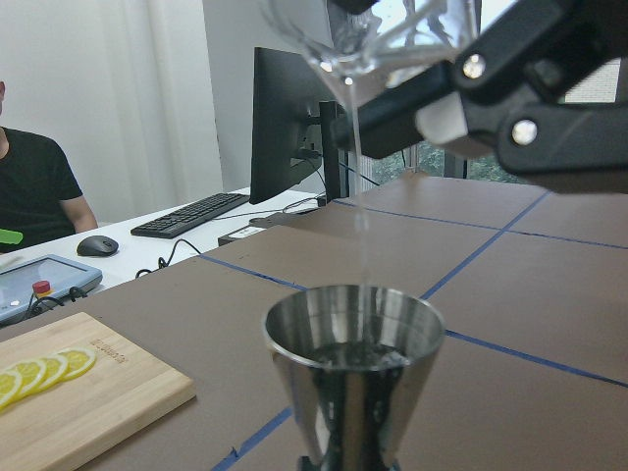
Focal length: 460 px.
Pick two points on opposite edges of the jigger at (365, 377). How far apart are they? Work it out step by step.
Physical size ≈ 3.7 cm
Endpoints: (281, 377), (427, 377)
Apparent size = 427 - 281 = 146 px
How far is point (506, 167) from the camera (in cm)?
9.0
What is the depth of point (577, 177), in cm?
8.3
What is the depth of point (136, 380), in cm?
43.4
